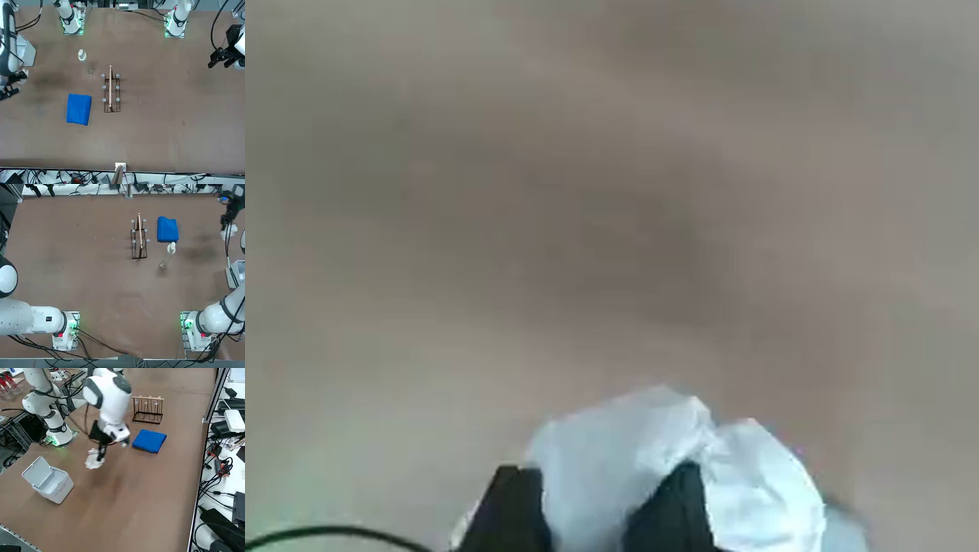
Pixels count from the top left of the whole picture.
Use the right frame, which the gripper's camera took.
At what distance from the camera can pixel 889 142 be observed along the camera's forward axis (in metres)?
0.312

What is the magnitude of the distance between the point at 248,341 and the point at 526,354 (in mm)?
164

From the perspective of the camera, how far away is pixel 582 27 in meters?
0.298

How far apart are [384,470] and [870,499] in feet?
1.051

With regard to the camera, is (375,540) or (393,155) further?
(375,540)

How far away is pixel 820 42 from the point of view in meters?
0.292

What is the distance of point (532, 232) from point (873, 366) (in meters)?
0.202

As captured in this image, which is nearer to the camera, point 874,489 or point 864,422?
point 864,422

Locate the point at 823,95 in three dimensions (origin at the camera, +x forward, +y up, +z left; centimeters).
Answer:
(30.3, 8.0, -9.4)

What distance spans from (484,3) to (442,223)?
0.112 metres

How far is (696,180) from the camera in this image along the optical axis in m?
0.331

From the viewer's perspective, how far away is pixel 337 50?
0.314 metres

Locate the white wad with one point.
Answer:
[664, 472]

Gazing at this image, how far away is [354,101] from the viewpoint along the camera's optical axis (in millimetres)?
326

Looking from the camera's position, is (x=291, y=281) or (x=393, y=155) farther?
(x=291, y=281)

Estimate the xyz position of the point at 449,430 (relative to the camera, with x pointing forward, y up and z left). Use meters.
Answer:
(0.435, -0.096, 0.102)

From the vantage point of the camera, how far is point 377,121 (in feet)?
1.083

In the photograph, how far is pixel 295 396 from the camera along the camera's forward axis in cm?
43.1
